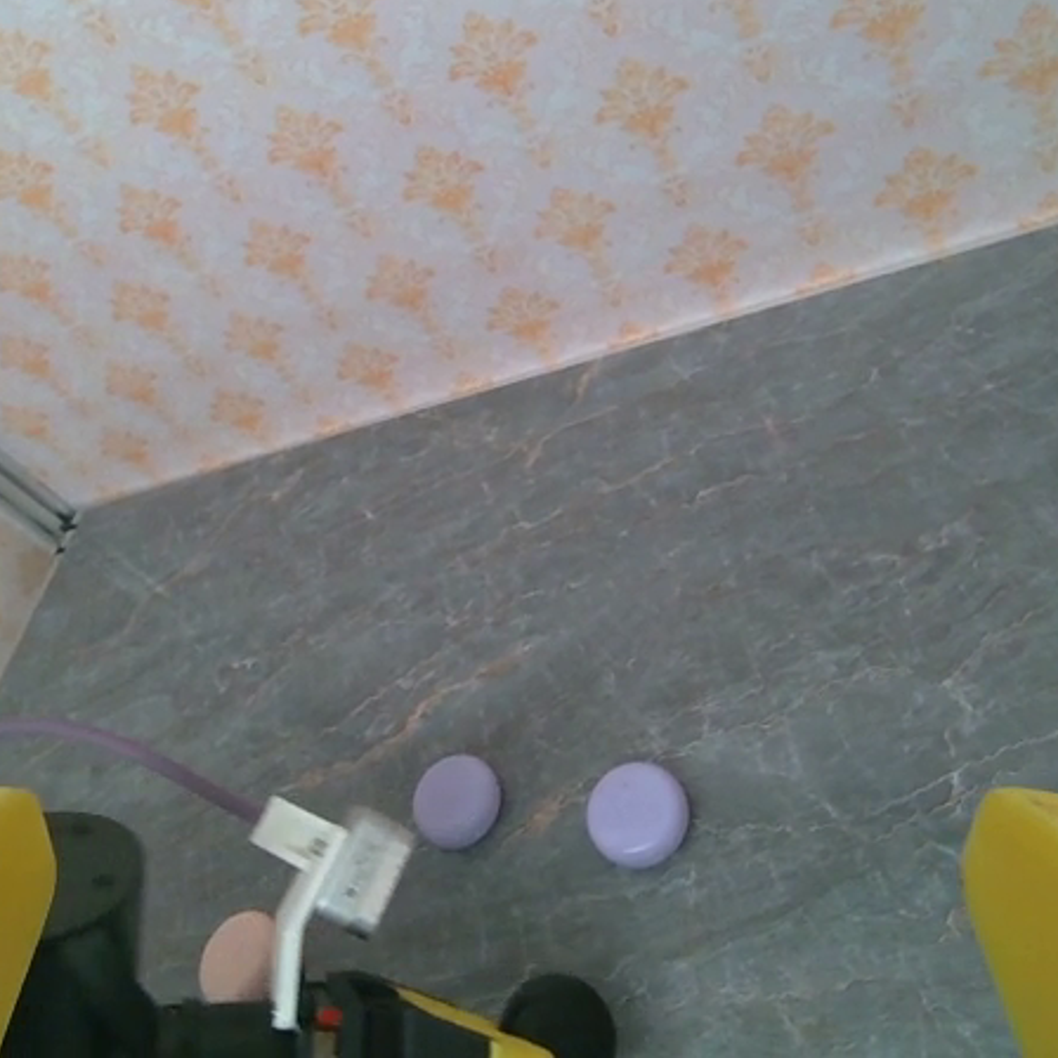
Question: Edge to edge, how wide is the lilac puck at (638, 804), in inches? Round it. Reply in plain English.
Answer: The true width of the lilac puck at (638, 804) is 2 in.

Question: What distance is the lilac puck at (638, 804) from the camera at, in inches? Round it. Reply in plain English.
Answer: From where the picture was taken, the lilac puck at (638, 804) is about 17 in away.

